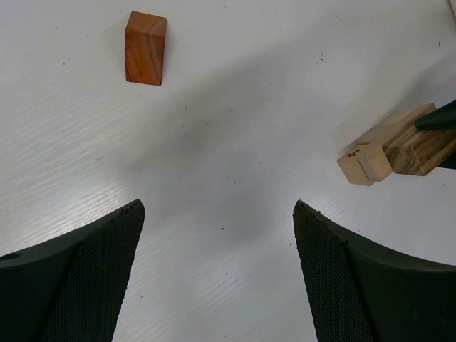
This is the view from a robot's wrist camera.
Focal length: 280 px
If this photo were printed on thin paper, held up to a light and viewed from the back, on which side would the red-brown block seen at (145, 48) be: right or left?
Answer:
Right.
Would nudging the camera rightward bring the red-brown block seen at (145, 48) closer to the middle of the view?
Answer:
No.
